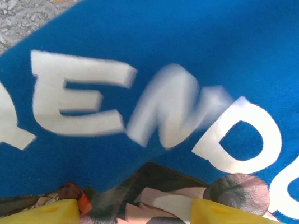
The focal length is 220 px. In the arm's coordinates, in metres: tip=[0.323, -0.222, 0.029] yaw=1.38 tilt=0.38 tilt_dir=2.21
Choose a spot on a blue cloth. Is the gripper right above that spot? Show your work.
Blue cloth: pixel (173, 40)
Spot straight below the gripper: (133, 211)
Error right in the image ≈ 0.016 m
Error up in the image ≈ 0.069 m
Image right, in the arm's axes = (cos(yaw), sin(yaw)) = (cos(1.38), sin(1.38)) = (0.190, 0.982)
Image up, in the arm's axes = (-sin(yaw), cos(yaw)) = (-0.982, 0.190)
Move = error right × image right + error up × image up = 0.016 × (0.190, 0.982) + 0.069 × (-0.982, 0.190) = (-0.065, 0.029) m
New position = tip + move = (0.323, -0.222) + (-0.065, 0.029) = (0.258, -0.193) m
Distance to move = √((-0.065)² + 0.029²) = 0.071 m
Lined up (within 0.02 m)? 0.071 ≥ 0.02, so no
